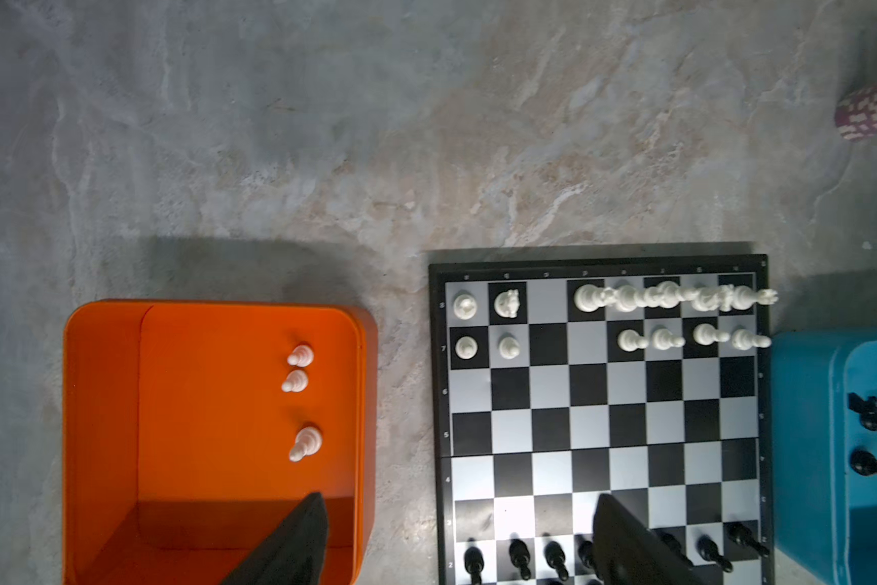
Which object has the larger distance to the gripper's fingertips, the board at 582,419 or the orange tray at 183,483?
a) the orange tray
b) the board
a) the orange tray
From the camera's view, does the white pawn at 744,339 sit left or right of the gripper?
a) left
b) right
b) right
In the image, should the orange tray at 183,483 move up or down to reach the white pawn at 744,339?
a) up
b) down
a) up
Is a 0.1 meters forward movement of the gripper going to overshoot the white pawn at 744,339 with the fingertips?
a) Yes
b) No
b) No
